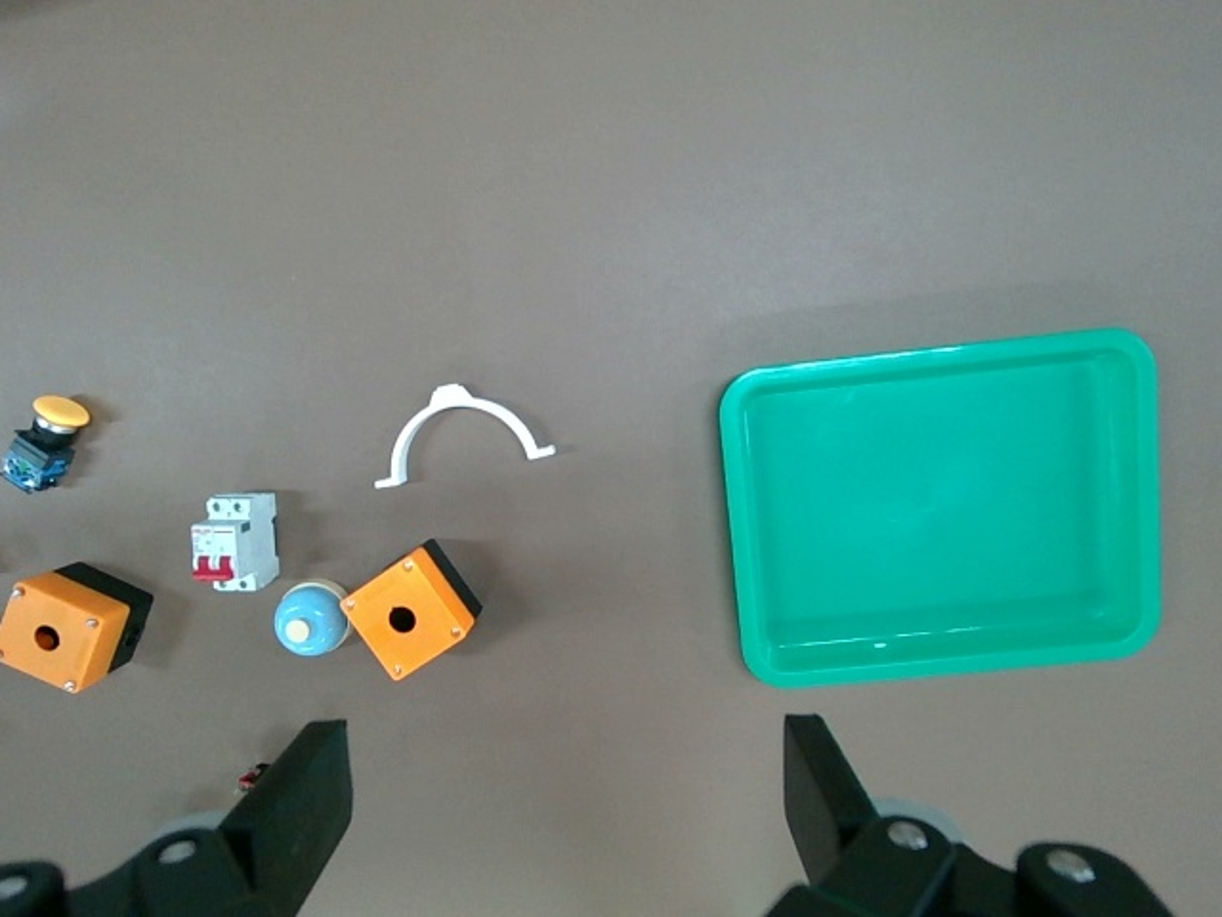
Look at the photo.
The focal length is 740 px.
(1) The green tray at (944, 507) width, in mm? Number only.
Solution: 333
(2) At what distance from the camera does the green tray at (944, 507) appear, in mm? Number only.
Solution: 607
